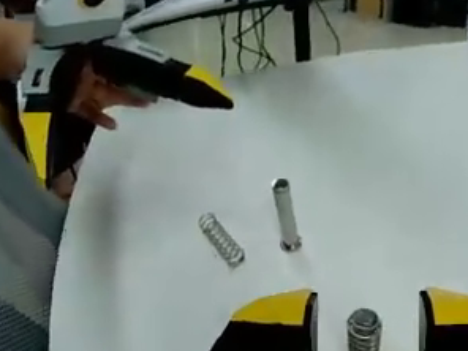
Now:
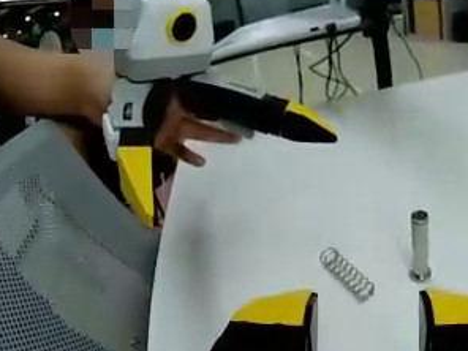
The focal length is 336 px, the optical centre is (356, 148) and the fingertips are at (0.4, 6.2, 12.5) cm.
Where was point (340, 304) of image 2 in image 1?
[215, 270]
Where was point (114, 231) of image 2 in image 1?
[23, 195]
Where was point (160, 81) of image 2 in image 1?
[72, 46]
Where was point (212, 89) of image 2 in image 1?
[122, 53]
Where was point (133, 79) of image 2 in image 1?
[47, 45]
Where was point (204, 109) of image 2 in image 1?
[114, 74]
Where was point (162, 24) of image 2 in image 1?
out of view
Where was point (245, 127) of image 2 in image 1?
[150, 91]
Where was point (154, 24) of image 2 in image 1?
out of view
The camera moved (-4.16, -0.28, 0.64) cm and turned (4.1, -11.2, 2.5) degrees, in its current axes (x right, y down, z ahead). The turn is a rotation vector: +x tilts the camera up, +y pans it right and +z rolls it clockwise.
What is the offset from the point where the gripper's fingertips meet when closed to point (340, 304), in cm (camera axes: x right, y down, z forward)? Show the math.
Match in image 1: (215, 270)
Lens distortion: too large to triangulate
Estimated depth ~ 21.7 cm
Right of the camera ~ -1.1 cm
Down from the camera ~ 10.9 cm
Offset = (right, down, depth) - fingertips = (-1.1, 10.9, 21.7) - (0.4, 6.2, 12.5) = (-1.5, 4.7, 9.2) cm
Between the fingers? no
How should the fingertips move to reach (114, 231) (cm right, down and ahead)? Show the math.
Match in image 1: (23, 195)
Lens distortion: too large to triangulate
Estimated depth ~ 24.9 cm
Right of the camera ~ -22.9 cm
Down from the camera ~ 7.9 cm
Offset = (right, down, depth) - fingertips = (-22.9, 7.9, 24.9) - (0.4, 6.2, 12.5) = (-23.3, 1.7, 12.4) cm
Between the fingers? no
